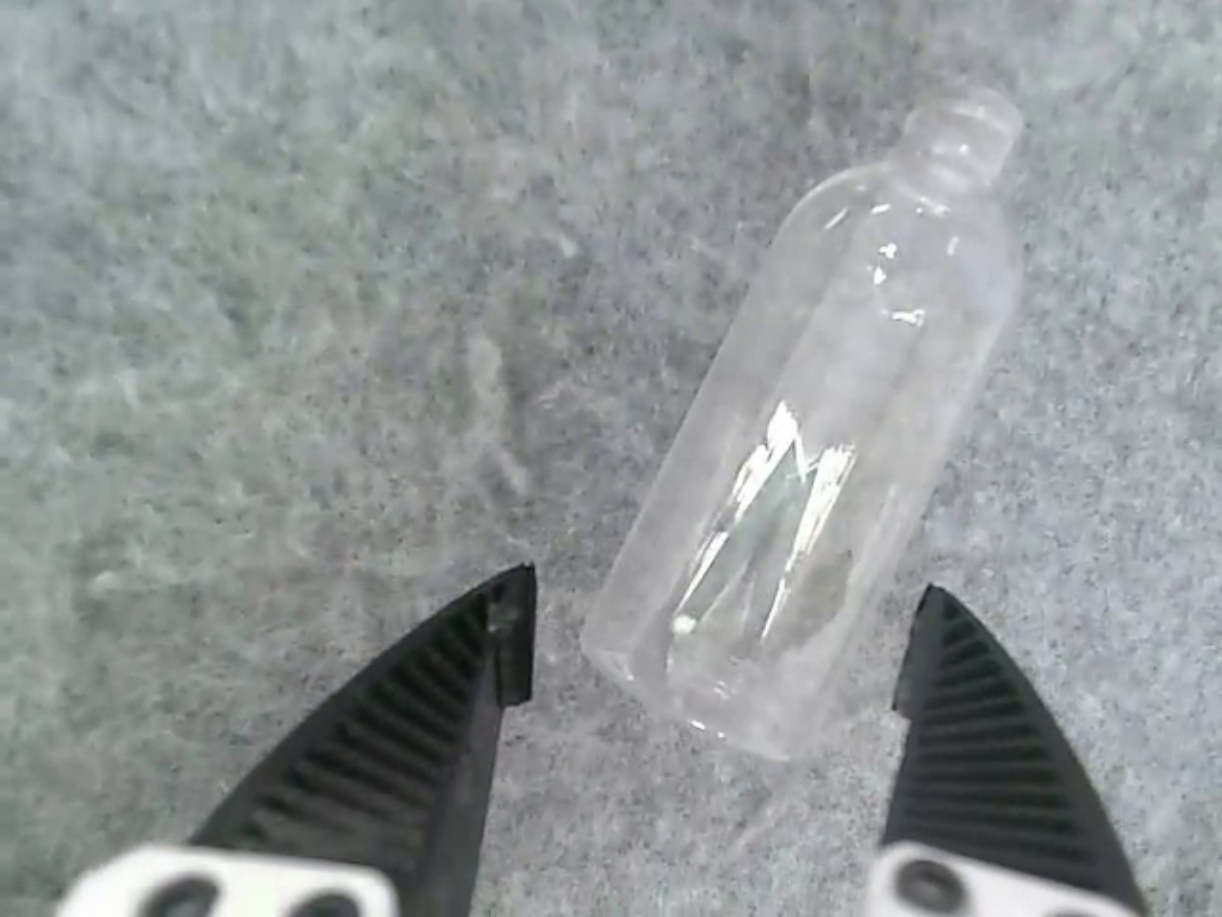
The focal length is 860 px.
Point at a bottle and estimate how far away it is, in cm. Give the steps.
Pixel: (753, 572)
Opposite edges: (686, 719), (970, 90)
Apparent size = √((970 - 686)² + (719 - 90)²) = 690 px
Physical size ≈ 13.8 cm
Distance from the camera = focal length · physical size / apparent size = 860 · 13.8 / 690 = 17.2 cm
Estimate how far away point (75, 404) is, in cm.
13.2
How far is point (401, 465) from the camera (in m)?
0.148
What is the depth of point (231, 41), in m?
0.132
